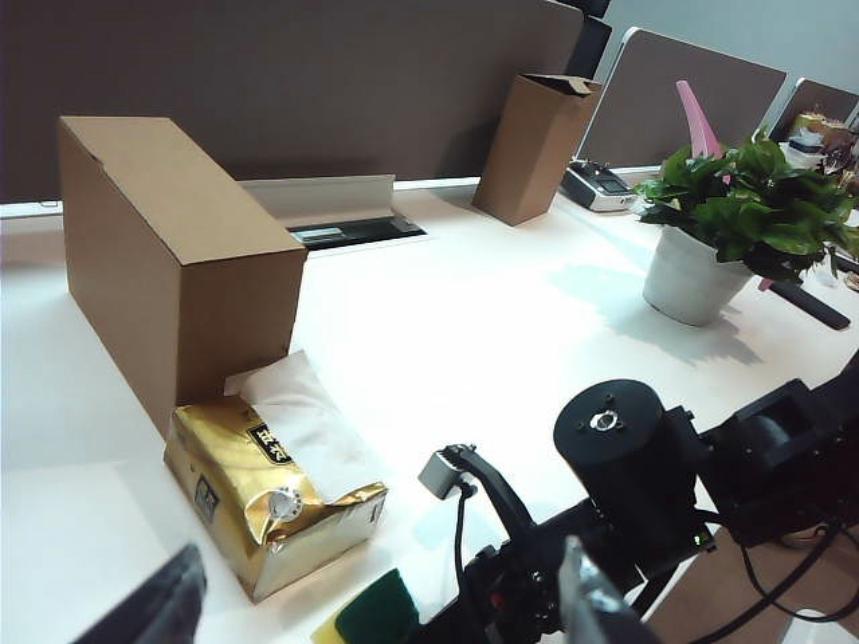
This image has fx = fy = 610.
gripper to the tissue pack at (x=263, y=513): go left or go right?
left
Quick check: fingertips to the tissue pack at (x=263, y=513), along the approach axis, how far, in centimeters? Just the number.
21.4
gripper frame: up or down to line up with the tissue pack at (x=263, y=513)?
down
